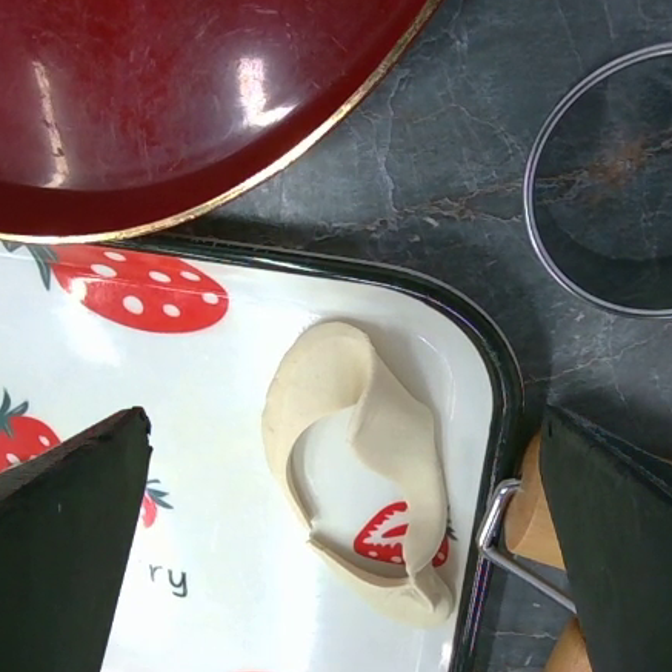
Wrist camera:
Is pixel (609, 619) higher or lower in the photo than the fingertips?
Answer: lower
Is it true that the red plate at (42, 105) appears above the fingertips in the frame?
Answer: yes
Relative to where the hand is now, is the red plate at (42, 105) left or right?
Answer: left
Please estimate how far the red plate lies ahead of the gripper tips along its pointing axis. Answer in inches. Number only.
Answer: 4.3
